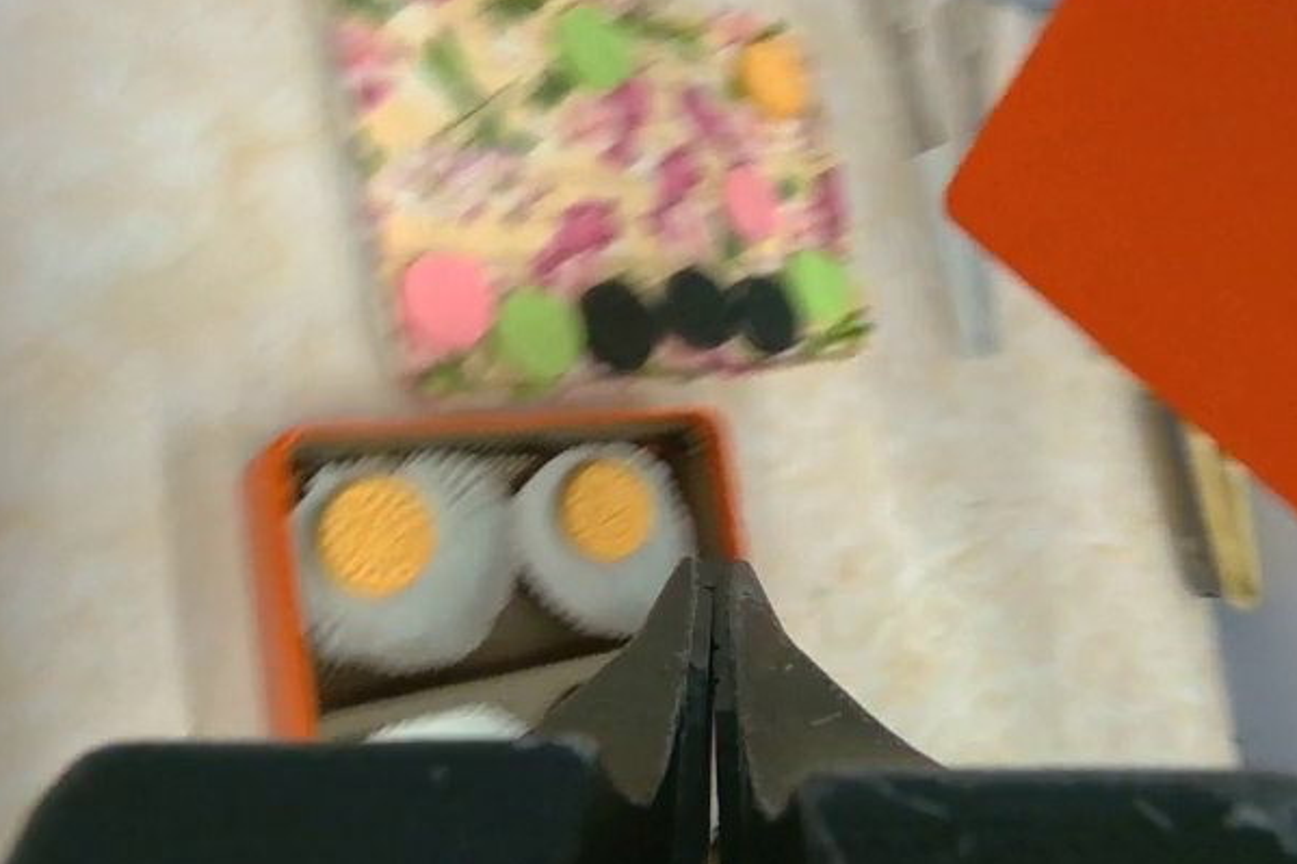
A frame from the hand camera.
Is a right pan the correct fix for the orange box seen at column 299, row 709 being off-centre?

no

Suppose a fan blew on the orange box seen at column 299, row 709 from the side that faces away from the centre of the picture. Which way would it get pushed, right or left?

right

